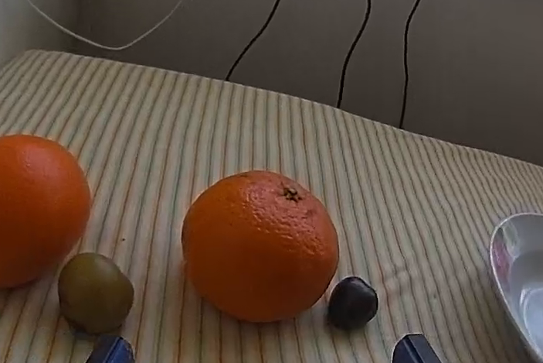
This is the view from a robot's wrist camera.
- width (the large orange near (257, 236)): 0.070 m
